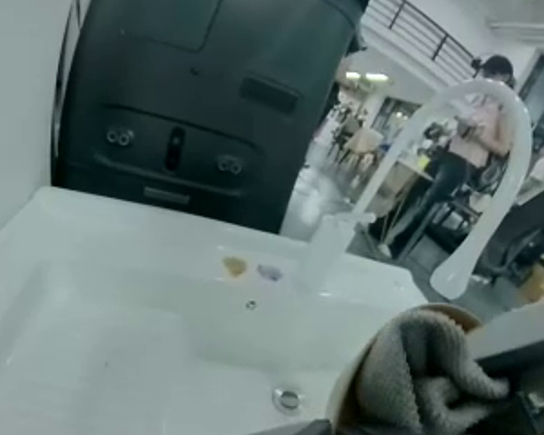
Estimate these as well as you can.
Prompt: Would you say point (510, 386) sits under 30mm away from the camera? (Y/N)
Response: N

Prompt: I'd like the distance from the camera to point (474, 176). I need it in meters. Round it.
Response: ~1.60m

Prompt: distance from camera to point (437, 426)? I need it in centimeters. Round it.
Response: ~7cm

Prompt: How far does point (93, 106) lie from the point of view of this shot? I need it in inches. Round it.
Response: ~21in

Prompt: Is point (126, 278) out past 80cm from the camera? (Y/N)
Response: N

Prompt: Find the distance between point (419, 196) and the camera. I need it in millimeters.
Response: ~1760mm

